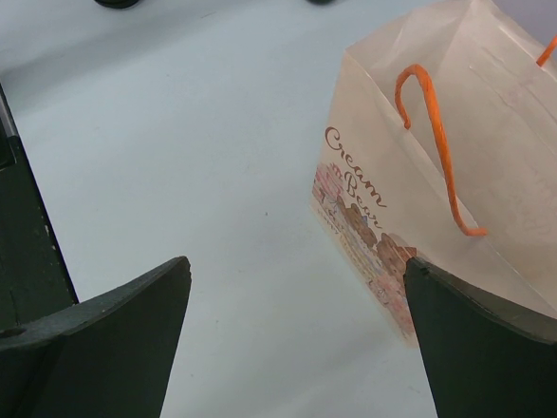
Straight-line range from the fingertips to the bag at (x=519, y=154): 24.6cm.
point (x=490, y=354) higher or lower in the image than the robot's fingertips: Lower.
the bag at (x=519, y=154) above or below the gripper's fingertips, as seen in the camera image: Above.
